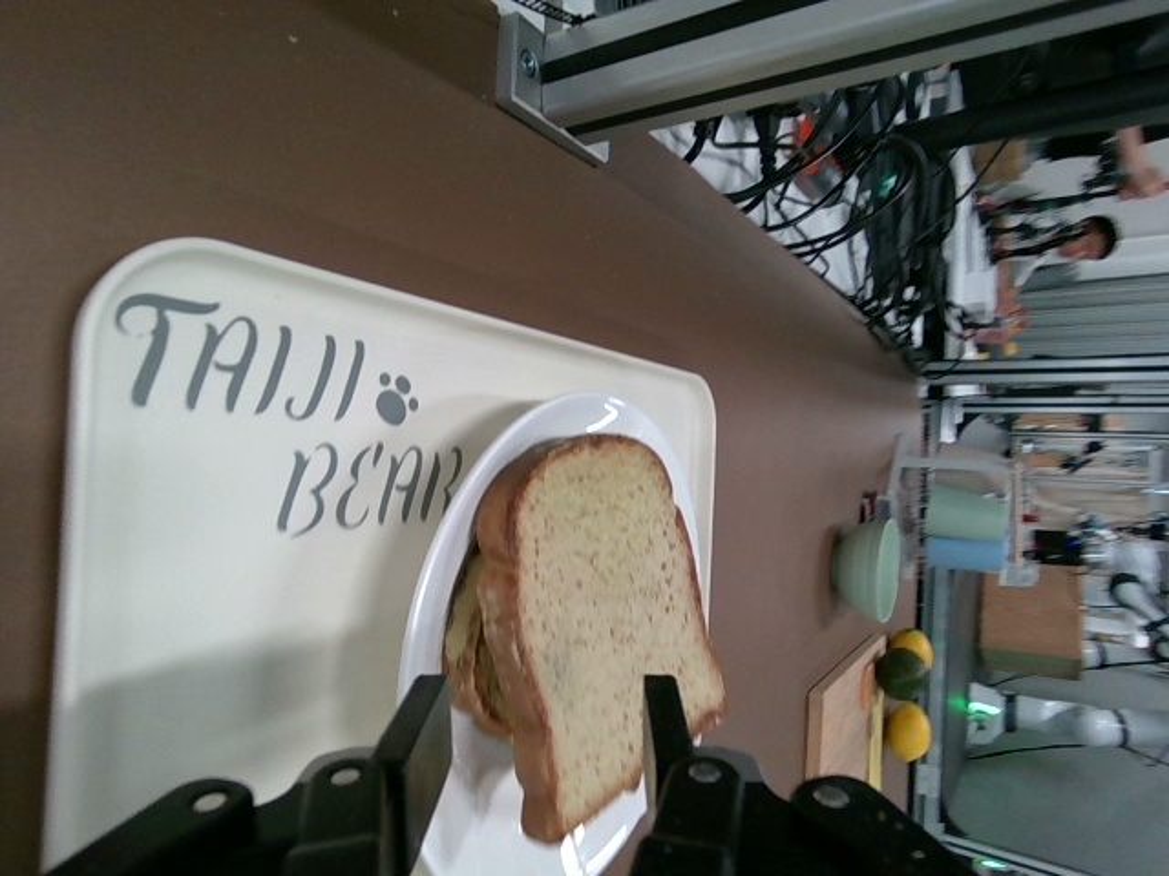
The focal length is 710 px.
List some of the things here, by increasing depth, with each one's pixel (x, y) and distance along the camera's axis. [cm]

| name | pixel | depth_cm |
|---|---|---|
| white tray | [265, 453] | 21.9 |
| sandwich bread slice | [466, 656] | 27.1 |
| sandwich bread slice | [587, 588] | 27.3 |
| white plate | [473, 829] | 30.2 |
| light green bowl | [866, 561] | 78.6 |
| wooden cutting board | [844, 709] | 82.6 |
| yellow lemon | [912, 639] | 103.4 |
| green cup | [952, 511] | 104.5 |
| yellow lemon | [906, 729] | 106.7 |
| white dish rack | [910, 482] | 110.9 |

